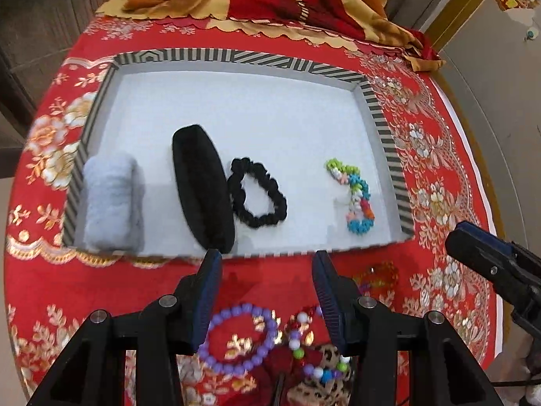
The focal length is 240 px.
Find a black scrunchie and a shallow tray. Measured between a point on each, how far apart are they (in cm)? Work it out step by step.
Black scrunchie: pixel (241, 167), depth ≈ 21.7 cm
Shallow tray: pixel (289, 114), depth ≈ 26.8 cm
Offset across the image ≈ 8.6 cm
Depth offset = 26.8 - 21.7 = 5.1 cm
Straight-line distance = √(offset across the image² + depth offset²) = √(8.6² + 5.1²) = 10.0 cm
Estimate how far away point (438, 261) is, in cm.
25.7
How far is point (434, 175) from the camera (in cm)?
30.8
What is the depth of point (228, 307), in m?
0.189
